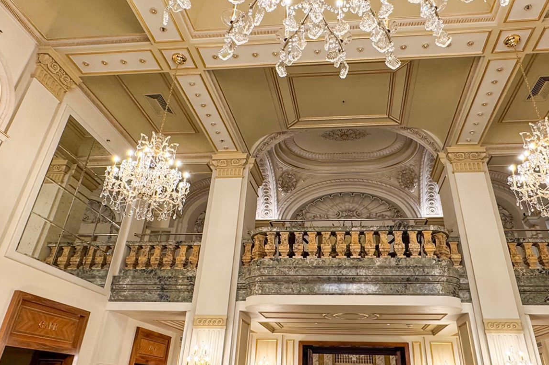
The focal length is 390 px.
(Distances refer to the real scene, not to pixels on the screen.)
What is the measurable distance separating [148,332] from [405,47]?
6.84 meters

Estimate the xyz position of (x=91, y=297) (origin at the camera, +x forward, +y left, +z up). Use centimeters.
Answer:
(634, 293, -186)

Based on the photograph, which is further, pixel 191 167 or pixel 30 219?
pixel 191 167

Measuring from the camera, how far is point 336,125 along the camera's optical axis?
25.3ft

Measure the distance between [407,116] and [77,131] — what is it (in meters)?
5.68

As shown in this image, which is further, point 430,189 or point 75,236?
point 430,189

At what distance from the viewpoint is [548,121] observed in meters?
7.03

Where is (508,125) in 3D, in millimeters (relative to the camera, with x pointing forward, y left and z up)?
(7297, -4399, 1059)

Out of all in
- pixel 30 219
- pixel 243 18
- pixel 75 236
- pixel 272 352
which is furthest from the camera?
pixel 272 352

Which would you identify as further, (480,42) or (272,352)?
(272,352)

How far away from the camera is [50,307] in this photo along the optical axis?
5.43 m

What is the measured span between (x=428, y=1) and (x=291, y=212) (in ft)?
27.2

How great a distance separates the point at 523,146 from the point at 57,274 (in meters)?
8.05

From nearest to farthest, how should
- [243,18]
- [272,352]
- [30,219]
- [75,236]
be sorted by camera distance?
[243,18], [30,219], [75,236], [272,352]

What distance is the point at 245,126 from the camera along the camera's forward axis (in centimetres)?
751

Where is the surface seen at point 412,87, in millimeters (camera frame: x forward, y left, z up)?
(6642, -2343, 1585)

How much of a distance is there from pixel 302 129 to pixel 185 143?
2463 mm

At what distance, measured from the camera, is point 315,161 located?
423 inches

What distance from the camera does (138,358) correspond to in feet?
24.3

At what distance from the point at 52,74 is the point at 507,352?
7.72 m

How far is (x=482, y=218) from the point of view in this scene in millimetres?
6592

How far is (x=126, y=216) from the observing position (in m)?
7.57

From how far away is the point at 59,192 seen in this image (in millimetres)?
6015
